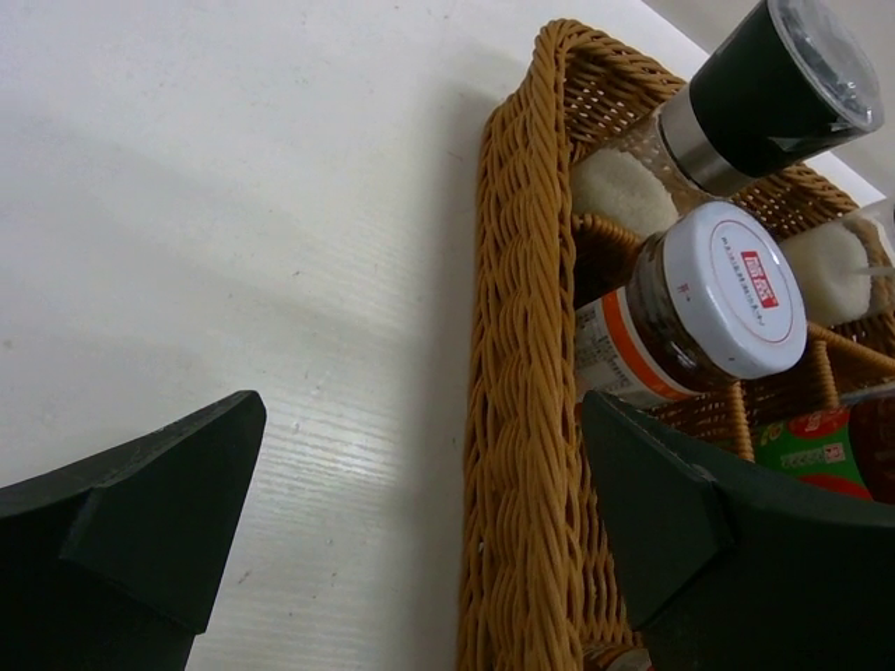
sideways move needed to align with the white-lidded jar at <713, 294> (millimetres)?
right by 89 mm
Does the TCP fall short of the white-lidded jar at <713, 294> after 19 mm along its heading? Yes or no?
yes
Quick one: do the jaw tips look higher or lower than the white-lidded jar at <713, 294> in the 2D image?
lower
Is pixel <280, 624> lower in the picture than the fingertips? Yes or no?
yes
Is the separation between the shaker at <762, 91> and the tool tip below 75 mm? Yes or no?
no
